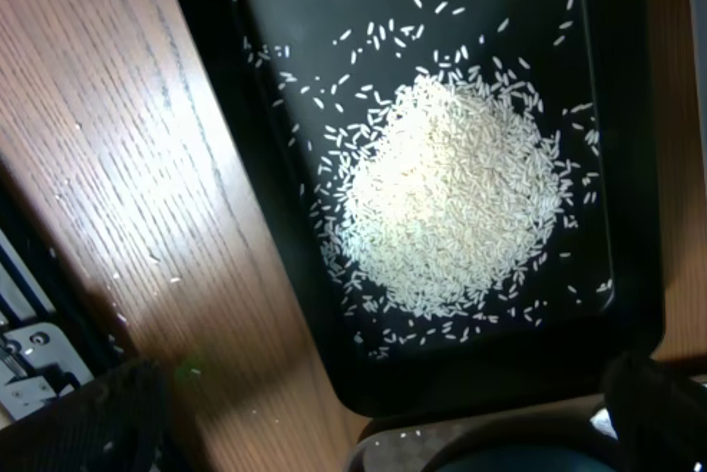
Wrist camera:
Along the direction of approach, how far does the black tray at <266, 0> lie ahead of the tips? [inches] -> Looks like 7.0 inches.
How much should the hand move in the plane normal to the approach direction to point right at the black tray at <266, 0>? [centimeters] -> You'd move 5.6 centimeters to the left and 6.6 centimeters up.
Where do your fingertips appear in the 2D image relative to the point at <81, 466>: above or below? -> The fingertips appear above the point at <81, 466> in the 2D image.
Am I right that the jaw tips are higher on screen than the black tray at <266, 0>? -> No.
